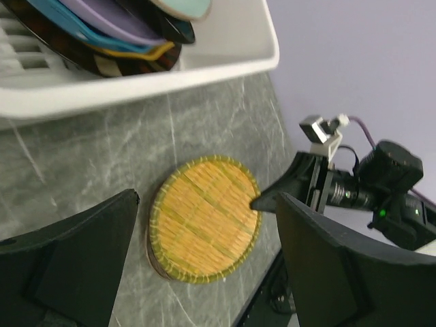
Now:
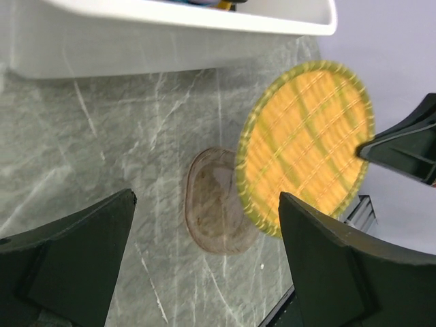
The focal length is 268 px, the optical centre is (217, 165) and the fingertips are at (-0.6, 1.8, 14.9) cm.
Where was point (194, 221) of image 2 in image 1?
[157, 249]
